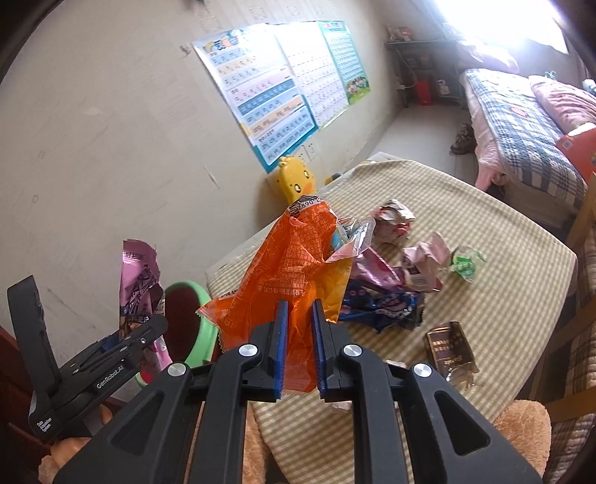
Camera-to-orange wrapper at column 287, row 268 range? (Unit: cm) Answer in a sentence. Measured from the camera, the orange wrapper at column 287, row 268 is 12.7 cm away.
Can you tell if pixel column 201, row 362 is closer to the camera than pixel column 284, row 93? Reply YES or NO. YES
Does pixel column 247, row 292 lie farther from the camera than pixel column 187, row 268? Reply YES or NO. NO
Given pixel column 395, row 172 and pixel column 325, row 418, return the one closer to the camera. Answer in a sentence. Comparing pixel column 395, row 172 with pixel column 325, row 418, the nearer to the camera is pixel column 325, row 418.
